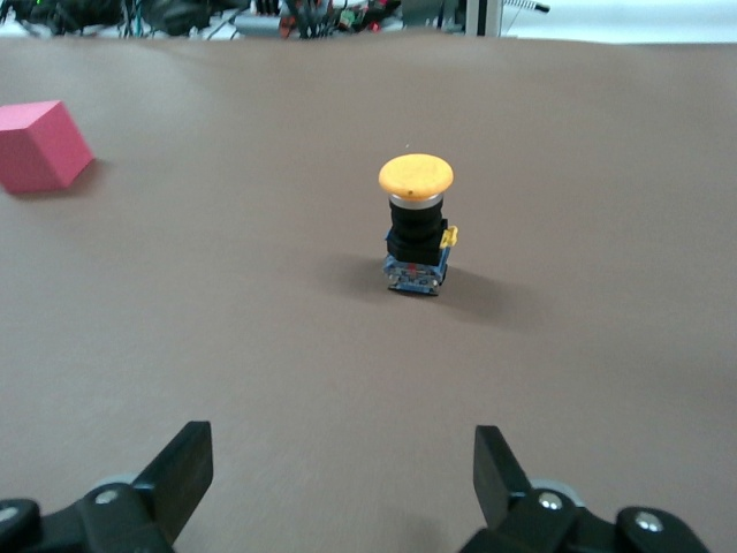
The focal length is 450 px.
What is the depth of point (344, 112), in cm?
47.0
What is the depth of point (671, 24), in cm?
58.6
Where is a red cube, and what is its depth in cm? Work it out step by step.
Pixel: (44, 152)
Opposite edges: (41, 103), (48, 190)
Apparent span = √((48 − 41)² + (190 − 103)²) = 87 px
Physical span ≈ 7.7 cm
Depth = focal length × physical span / apparent span = 450 × 7.7 / 87 = 39.8 cm
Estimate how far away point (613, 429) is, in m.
0.198
